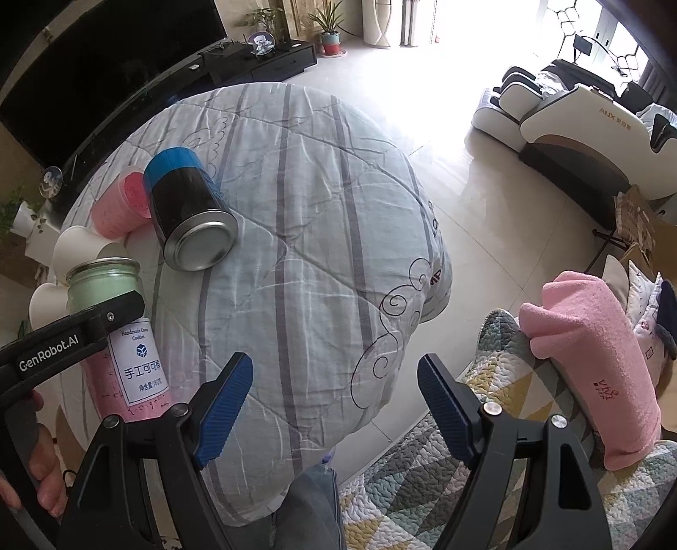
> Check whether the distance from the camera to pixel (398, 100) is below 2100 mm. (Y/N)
Y
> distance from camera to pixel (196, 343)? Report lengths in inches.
7.2 in
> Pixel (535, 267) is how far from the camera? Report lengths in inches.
34.9 in
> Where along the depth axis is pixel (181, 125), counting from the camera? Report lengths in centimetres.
27.4 cm
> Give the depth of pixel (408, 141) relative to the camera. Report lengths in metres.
1.121 m
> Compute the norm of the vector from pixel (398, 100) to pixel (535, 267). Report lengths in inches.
47.5 in
